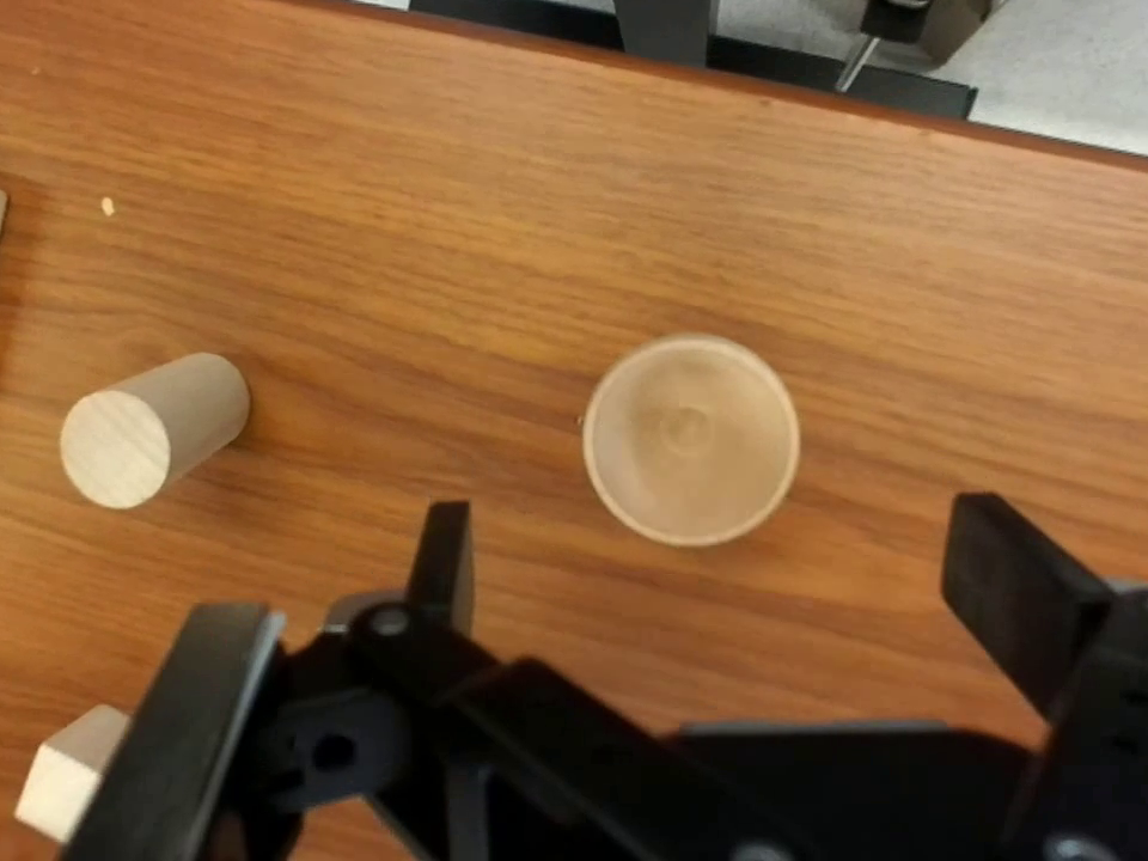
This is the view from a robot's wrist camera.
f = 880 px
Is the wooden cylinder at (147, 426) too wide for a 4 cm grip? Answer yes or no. No
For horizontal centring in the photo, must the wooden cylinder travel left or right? Right
